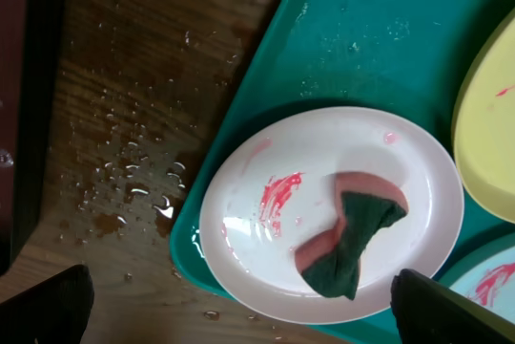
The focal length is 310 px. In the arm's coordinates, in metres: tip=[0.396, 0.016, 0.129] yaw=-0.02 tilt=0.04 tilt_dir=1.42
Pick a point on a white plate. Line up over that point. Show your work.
White plate: pixel (332, 139)
Spot straight below the gripper: (241, 150)
Offset right in the picture ≈ 0.062 m
Offset up in the picture ≈ 0.005 m
Picture right, in the arm's axes = (cos(yaw), sin(yaw)) = (cos(-0.02), sin(-0.02)) = (1.000, -0.020)
Picture up, in the arm's axes = (-sin(yaw), cos(yaw)) = (0.020, 1.000)
Move = offset right * picture right + offset up * picture up = 0.062 * (1.000, -0.020) + 0.005 * (0.020, 1.000) = (0.062, 0.004) m
Target = tip + move = (0.396, 0.016) + (0.062, 0.004) = (0.458, 0.020) m
Distance to move = sqrt(0.062^2 + 0.004^2) = 0.062 m
Lined up before moving (within 0.02 m)? 0.062 >= 0.02, so no
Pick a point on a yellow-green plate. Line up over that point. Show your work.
Yellow-green plate: pixel (502, 109)
Spot straight below the gripper: (241, 150)
Offset right in the picture ≈ 0.167 m
Offset up in the picture ≈ 0.029 m
Picture right, in the arm's axes = (cos(yaw), sin(yaw)) = (cos(-0.02), sin(-0.02)) = (1.000, -0.020)
Picture up, in the arm's axes = (-sin(yaw), cos(yaw)) = (0.020, 1.000)
Move = offset right * picture right + offset up * picture up = 0.167 * (1.000, -0.020) + 0.029 * (0.020, 1.000) = (0.168, 0.026) m
Target = tip + move = (0.396, 0.016) + (0.168, 0.026) = (0.564, 0.042) m
Distance to move = sqrt(0.168^2 + 0.026^2) = 0.170 m
Lined up before moving (within 0.02 m)? 0.170 >= 0.02, so no
